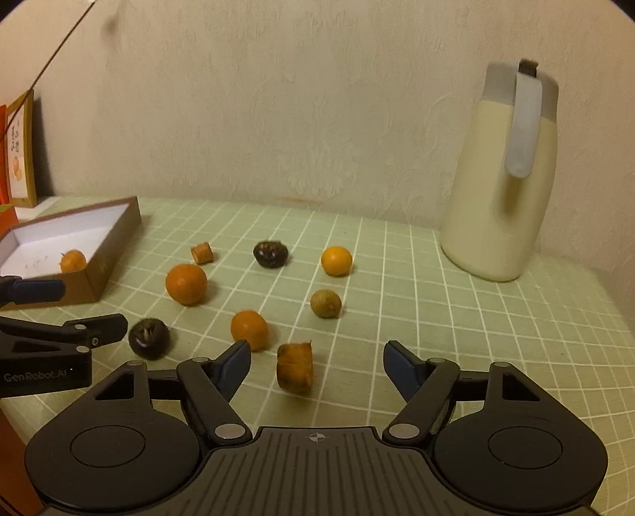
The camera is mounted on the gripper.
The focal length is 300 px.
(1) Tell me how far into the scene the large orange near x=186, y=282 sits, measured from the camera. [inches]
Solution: 10.5 in.
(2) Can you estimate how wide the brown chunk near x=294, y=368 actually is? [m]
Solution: 0.026 m.
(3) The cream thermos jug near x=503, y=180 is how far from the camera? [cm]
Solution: 26.6 cm.
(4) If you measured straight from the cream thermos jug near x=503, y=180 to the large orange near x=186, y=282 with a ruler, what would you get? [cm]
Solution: 34.7 cm.
